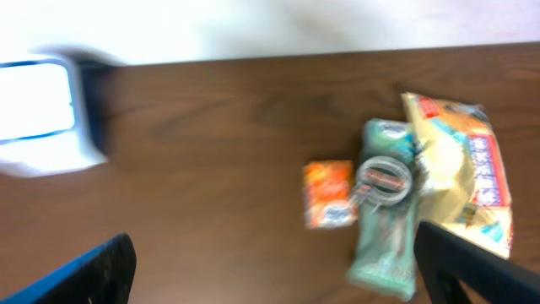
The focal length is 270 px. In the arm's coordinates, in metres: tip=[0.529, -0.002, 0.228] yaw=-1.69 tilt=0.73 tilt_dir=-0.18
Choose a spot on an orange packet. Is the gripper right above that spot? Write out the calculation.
Orange packet: pixel (326, 193)
Going straight down, the gripper lands at: (256, 240)
Offset right in the image ~ 0.083 m
Offset up in the image ~ 0.054 m
Image right, in the arm's axes = (cos(yaw), sin(yaw)) = (cos(-1.69), sin(-1.69)) = (-0.119, -0.993)
Image up, in the arm's axes = (-sin(yaw), cos(yaw)) = (0.993, -0.119)
Move = offset right * image right + offset up * image up = 0.083 * (-0.119, -0.993) + 0.054 * (0.993, -0.119) = (0.044, -0.089) m
Target = tip + move = (0.529, -0.002) + (0.044, -0.089) = (0.573, -0.091) m
Distance to move = sqrt(0.044**2 + (-0.089)**2) = 0.099 m
Lined up (within 0.02 m)? 0.099 >= 0.02, so no
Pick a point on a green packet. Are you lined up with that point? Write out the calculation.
Green packet: pixel (383, 223)
Going straight down, the gripper lands at: (256, 240)
Offset right in the image ~ 0.145 m
Offset up in the image ~ 0.020 m
Image right, in the arm's axes = (cos(yaw), sin(yaw)) = (cos(-1.69), sin(-1.69)) = (-0.119, -0.993)
Image up, in the arm's axes = (-sin(yaw), cos(yaw)) = (0.993, -0.119)
Move = offset right * image right + offset up * image up = 0.145 * (-0.119, -0.993) + 0.020 * (0.993, -0.119) = (0.003, -0.146) m
Target = tip + move = (0.529, -0.002) + (0.003, -0.146) = (0.532, -0.148) m
Distance to move = sqrt(0.003**2 + (-0.146)**2) = 0.146 m
Lined up (within 0.02 m)? 0.146 >= 0.02, so no
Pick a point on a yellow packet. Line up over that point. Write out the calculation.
Yellow packet: pixel (468, 169)
Going straight down, the gripper lands at: (256, 240)
Offset right in the image ~ 0.229 m
Offset up in the image ~ 0.076 m
Image right, in the arm's axes = (cos(yaw), sin(yaw)) = (cos(-1.69), sin(-1.69)) = (-0.119, -0.993)
Image up, in the arm's axes = (-sin(yaw), cos(yaw)) = (0.993, -0.119)
Move = offset right * image right + offset up * image up = 0.229 * (-0.119, -0.993) + 0.076 * (0.993, -0.119) = (0.048, -0.236) m
Target = tip + move = (0.529, -0.002) + (0.048, -0.236) = (0.577, -0.238) m
Distance to move = sqrt(0.048**2 + (-0.236)**2) = 0.241 m
Lined up to begin with (within 0.02 m)? 0.241 >= 0.02, so no
